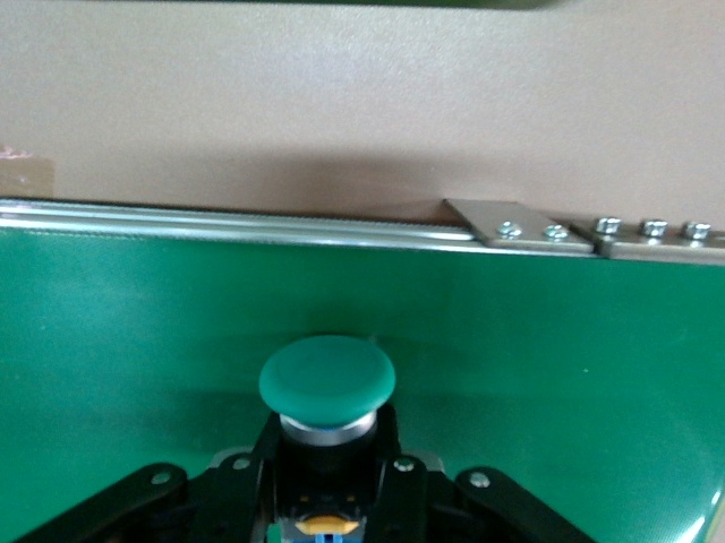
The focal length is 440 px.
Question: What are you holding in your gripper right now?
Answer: I appear to be holding a push button with a round green cap, a silver collar and a black body.

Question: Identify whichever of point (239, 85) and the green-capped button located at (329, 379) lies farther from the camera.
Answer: point (239, 85)

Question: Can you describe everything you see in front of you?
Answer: I see a smooth, shiny green surface that looks like a conveyor belt, with a metal rail and screwed-down metal plates along its far edge. In front of it, my black gripper fingers are around a part with a round green cap and a silver collar. Beyond the rail is a plain beige surface with a piece of brown tape at the left.

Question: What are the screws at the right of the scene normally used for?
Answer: They are used to fasten parts together.

